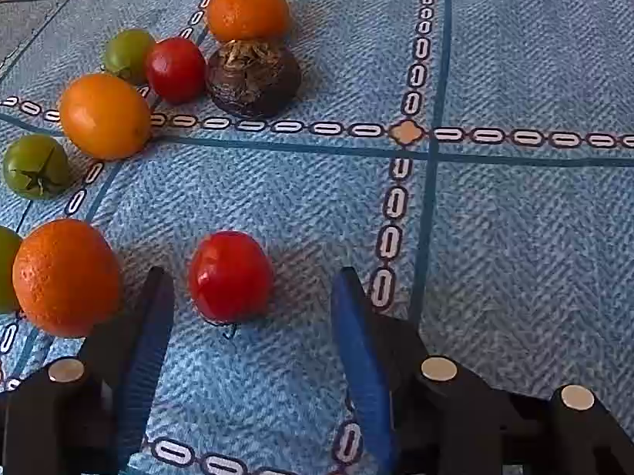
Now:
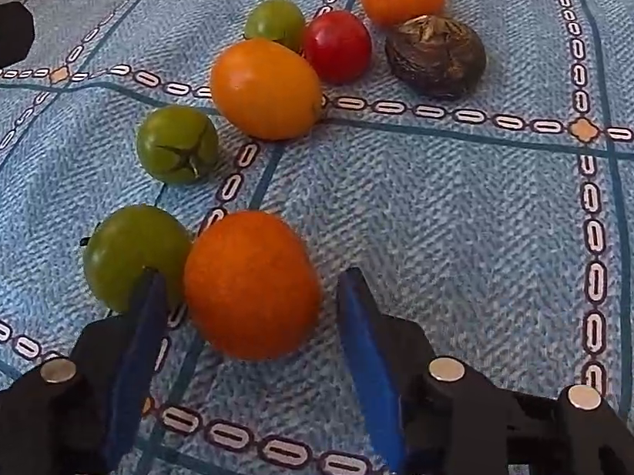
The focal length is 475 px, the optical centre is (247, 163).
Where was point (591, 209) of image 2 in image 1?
[393, 215]
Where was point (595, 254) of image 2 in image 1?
[385, 260]
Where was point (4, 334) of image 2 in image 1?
out of view
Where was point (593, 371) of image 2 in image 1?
hidden
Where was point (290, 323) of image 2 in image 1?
[73, 313]
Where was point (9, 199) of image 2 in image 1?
out of view
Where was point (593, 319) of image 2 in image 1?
hidden
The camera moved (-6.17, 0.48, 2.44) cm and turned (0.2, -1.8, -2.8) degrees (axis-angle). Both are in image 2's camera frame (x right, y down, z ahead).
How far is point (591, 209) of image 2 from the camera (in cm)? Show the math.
Same point in image 1: (393, 215)
Lens distortion: too large to triangulate
Estimated depth ~ 12.7 cm
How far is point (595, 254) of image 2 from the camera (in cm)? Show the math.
Same point in image 1: (385, 260)
Lens distortion: too large to triangulate
Estimated depth ~ 11.6 cm
